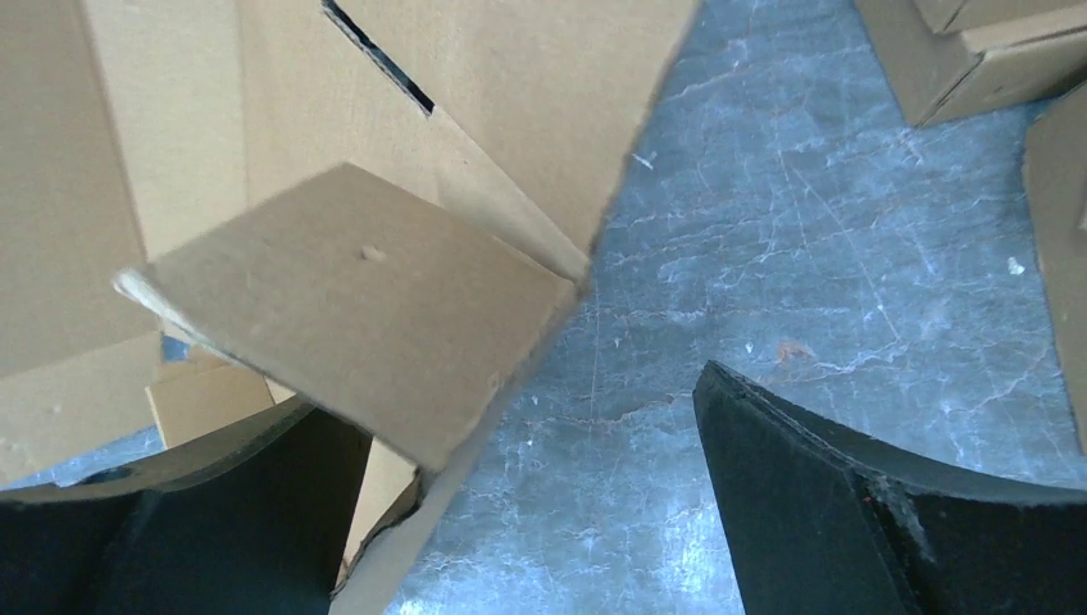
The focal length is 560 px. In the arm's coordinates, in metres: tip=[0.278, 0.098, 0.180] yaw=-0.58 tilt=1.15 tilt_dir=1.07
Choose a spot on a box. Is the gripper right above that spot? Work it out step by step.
Box: pixel (1001, 64)
Going straight down, the gripper lands at: (591, 415)
Gap right in the image ≈ 0.207 m
Gap up in the image ≈ 0.161 m
Image right, in the arm's axes = (cos(yaw), sin(yaw)) = (cos(-0.58), sin(-0.58)) = (0.836, -0.548)
Image up, in the arm's axes = (-sin(yaw), cos(yaw)) = (0.548, 0.836)
Move = gap right * image right + gap up * image up = 0.207 * (0.836, -0.548) + 0.161 * (0.548, 0.836) = (0.261, 0.021) m
Target = tip + move = (0.278, 0.098) + (0.261, 0.021) = (0.539, 0.119) m
Length of the move = sqrt(0.261^2 + 0.021^2) = 0.262 m
Lined up (within 0.02 m)? 0.262 >= 0.02, so no
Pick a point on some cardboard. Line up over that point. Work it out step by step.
Cardboard: pixel (1054, 167)
Going straight down, the gripper lands at: (591, 415)
Gap right in the image ≈ 0.240 m
Gap up in the image ≈ 0.120 m
Image right, in the arm's axes = (cos(yaw), sin(yaw)) = (cos(-0.58), sin(-0.58)) = (0.836, -0.548)
Image up, in the arm's axes = (-sin(yaw), cos(yaw)) = (0.548, 0.836)
Move = gap right * image right + gap up * image up = 0.240 * (0.836, -0.548) + 0.120 * (0.548, 0.836) = (0.266, -0.031) m
Target = tip + move = (0.278, 0.098) + (0.266, -0.031) = (0.544, 0.067) m
Length of the move = sqrt(0.266^2 + (-0.031)^2) = 0.268 m
Lined up to begin with (within 0.02 m)? 0.268 >= 0.02, so no
